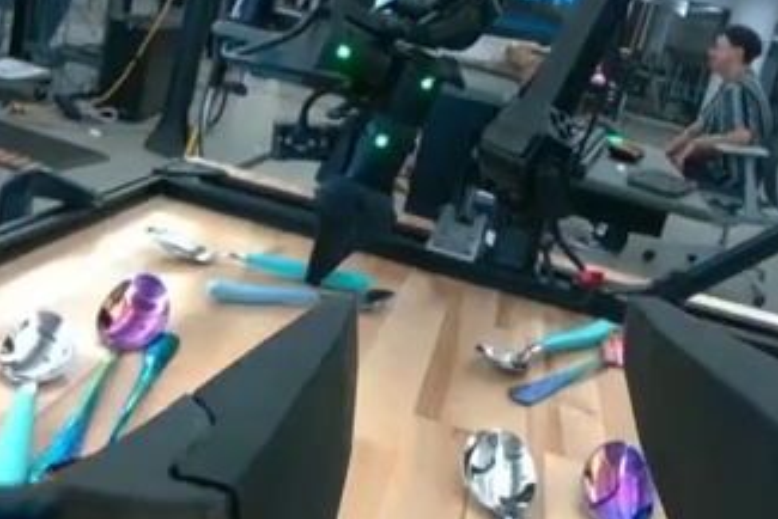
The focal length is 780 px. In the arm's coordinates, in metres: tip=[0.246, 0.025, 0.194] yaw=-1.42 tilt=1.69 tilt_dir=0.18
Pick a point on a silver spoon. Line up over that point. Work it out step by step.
Silver spoon: at (499, 472)
Going straight down, the gripper lands: below the image
Gap right in the image: about 0.080 m
Gap up in the image: about 0.287 m
Image right, in the arm's axes = (cos(yaw), sin(yaw)) = (cos(-1.42), sin(-1.42)) = (0.150, -0.989)
Image up, in the arm's axes = (-sin(yaw), cos(yaw)) = (0.989, 0.150)
Move = gap right * image right + gap up * image up = 0.080 * (0.150, -0.989) + 0.287 * (0.989, 0.150) = (0.296, -0.036) m
Goal = tip + move = (0.246, 0.025) + (0.296, -0.036) = (0.542, -0.011) m
Distance to move = sqrt(0.296^2 + (-0.036)^2) = 0.298 m
Already lined up (within 0.02 m)? 0.298 >= 0.02, so no
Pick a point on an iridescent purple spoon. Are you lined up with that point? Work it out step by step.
Iridescent purple spoon: at (616, 474)
Going straight down, the gripper lands: below the image
Gap right in the image: about 0.153 m
Gap up in the image: about 0.307 m
Image right, in the arm's axes = (cos(yaw), sin(yaw)) = (cos(-1.42), sin(-1.42)) = (0.150, -0.989)
Image up, in the arm's axes = (-sin(yaw), cos(yaw)) = (0.989, 0.150)
Move = gap right * image right + gap up * image up = 0.153 * (0.150, -0.989) + 0.307 * (0.989, 0.150) = (0.327, -0.105) m
Goal = tip + move = (0.246, 0.025) + (0.327, -0.105) = (0.573, -0.080) m
Distance to move = sqrt(0.327^2 + (-0.105)^2) = 0.343 m
Lined up (within 0.02 m)? 0.343 >= 0.02, so no
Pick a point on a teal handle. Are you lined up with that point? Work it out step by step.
Teal handle: at (10, 460)
Going straight down, the gripper lands: below the image
Gap right in the image: about -0.158 m
Gap up in the image: about 0.216 m
Image right, in the arm's axes = (cos(yaw), sin(yaw)) = (cos(-1.42), sin(-1.42)) = (0.150, -0.989)
Image up, in the arm's axes = (-sin(yaw), cos(yaw)) = (0.989, 0.150)
Move = gap right * image right + gap up * image up = -0.158 * (0.150, -0.989) + 0.216 * (0.989, 0.150) = (0.190, 0.189) m
Goal = tip + move = (0.246, 0.025) + (0.190, 0.189) = (0.436, 0.214) m
Distance to move = sqrt(0.190^2 + 0.189^2) = 0.268 m
Lined up (within 0.02 m)? 0.268 >= 0.02, so no
